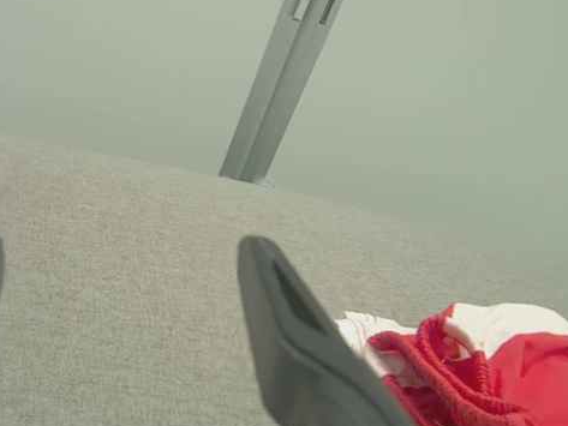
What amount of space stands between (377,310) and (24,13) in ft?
1.559

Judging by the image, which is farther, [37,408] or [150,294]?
[150,294]

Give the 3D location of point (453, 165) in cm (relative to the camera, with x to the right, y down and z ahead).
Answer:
(21.8, -6.5, 88.8)

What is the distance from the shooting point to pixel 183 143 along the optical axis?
0.726 meters

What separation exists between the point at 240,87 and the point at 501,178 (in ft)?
1.343

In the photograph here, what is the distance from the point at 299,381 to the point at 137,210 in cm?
29.3

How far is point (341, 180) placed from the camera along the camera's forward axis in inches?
33.00

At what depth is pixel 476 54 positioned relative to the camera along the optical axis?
81.7cm

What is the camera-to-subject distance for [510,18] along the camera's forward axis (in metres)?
0.809

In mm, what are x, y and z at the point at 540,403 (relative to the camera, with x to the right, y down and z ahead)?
(115, 88, 312)

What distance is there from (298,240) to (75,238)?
16.7cm

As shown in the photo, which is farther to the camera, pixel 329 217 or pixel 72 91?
pixel 72 91

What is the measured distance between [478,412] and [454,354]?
0.058m

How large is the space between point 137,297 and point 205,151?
0.469 meters

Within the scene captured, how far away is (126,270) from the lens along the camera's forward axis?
1.002 ft

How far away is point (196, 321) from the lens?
29.6cm

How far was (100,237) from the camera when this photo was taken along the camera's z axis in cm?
32.1

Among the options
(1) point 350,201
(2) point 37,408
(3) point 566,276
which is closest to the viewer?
(2) point 37,408

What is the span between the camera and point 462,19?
31.03 inches

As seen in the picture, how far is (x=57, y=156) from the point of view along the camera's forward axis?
394 millimetres

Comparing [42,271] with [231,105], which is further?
[231,105]

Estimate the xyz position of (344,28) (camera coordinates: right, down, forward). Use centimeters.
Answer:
(6.6, -21.7, 73.8)

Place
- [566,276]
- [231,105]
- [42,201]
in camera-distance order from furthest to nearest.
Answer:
[231,105] > [566,276] > [42,201]
